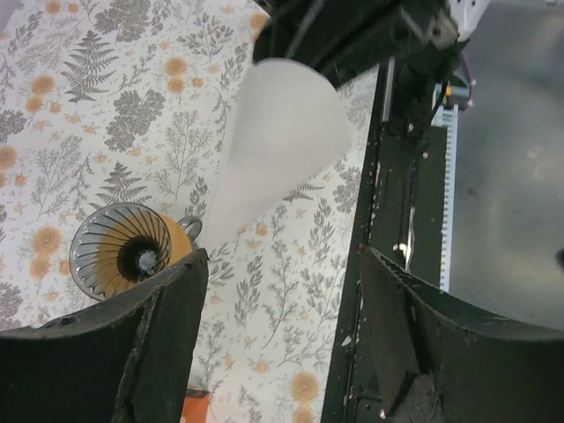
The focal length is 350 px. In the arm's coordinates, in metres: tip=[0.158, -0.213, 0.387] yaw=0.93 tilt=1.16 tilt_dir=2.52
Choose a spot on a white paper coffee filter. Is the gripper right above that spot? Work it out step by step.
White paper coffee filter: pixel (280, 92)
Spot straight below the gripper: (293, 300)
Offset right in the image ≈ -0.002 m
Offset up in the image ≈ 0.086 m
Image right, in the arm's axes = (cos(yaw), sin(yaw)) = (cos(0.93), sin(0.93)) = (0.598, 0.802)
Image up, in the arm's axes = (-sin(yaw), cos(yaw)) = (-0.802, 0.598)
Move = offset right × image right + offset up × image up = -0.002 × (0.598, 0.802) + 0.086 × (-0.802, 0.598) = (-0.070, 0.050) m
Target = tip + move = (0.158, -0.213) + (-0.070, 0.050) = (0.088, -0.163) m
Length of the move = √((-0.070)² + 0.050²) = 0.086 m
Lined up (within 0.02 m)? 0.086 ≥ 0.02, so no
